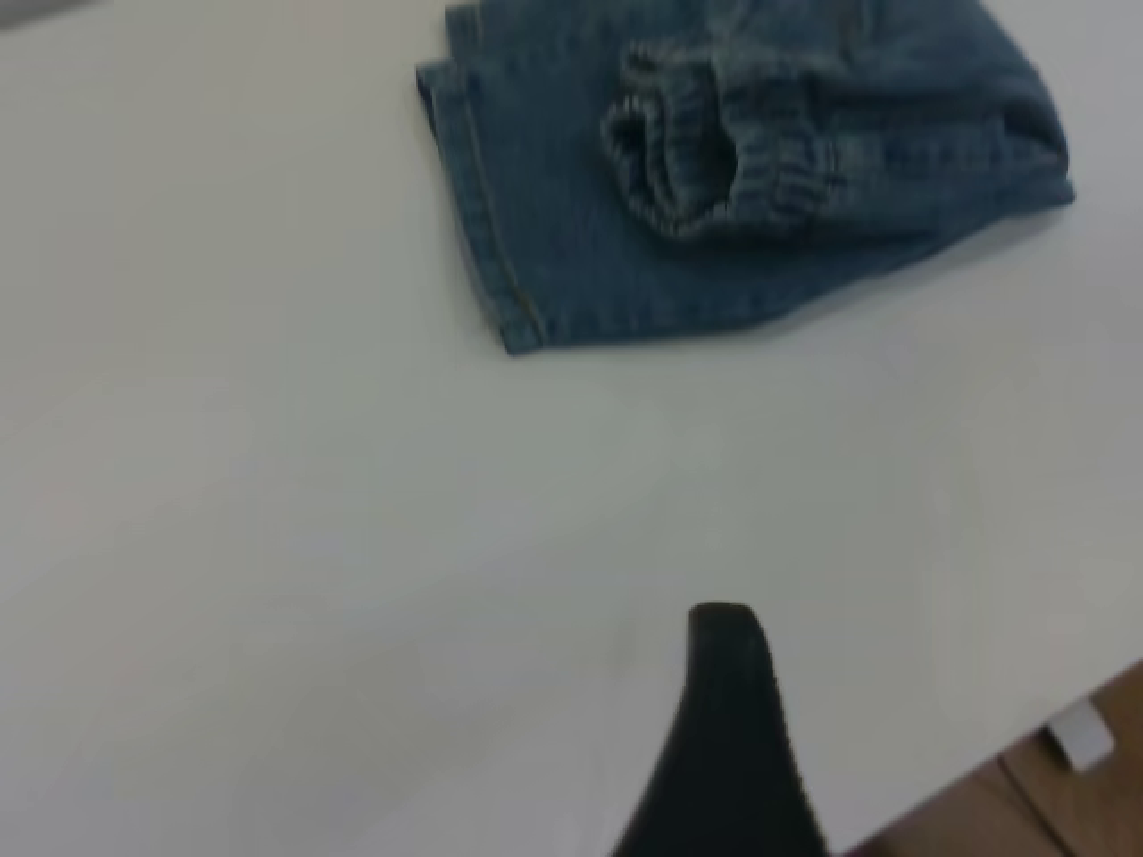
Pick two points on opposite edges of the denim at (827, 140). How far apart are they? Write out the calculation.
Physical size ≈ 29.5 cm
Opposite edges: (451, 182), (1056, 115)
Size in the image = √((1056 - 451)² + (182 - 115)²) = 609 px
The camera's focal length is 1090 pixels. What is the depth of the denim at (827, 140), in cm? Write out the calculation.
Depth = focal length × physical size / size in the image = 1090 × 29.5 / 609 = 52.8 cm
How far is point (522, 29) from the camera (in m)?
0.611
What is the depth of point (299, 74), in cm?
59.4
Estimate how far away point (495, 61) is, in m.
0.596
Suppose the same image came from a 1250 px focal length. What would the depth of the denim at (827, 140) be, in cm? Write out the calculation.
Depth = focal length × physical size / size in the image = 1250 × 29.5 / 609 = 60.6 cm
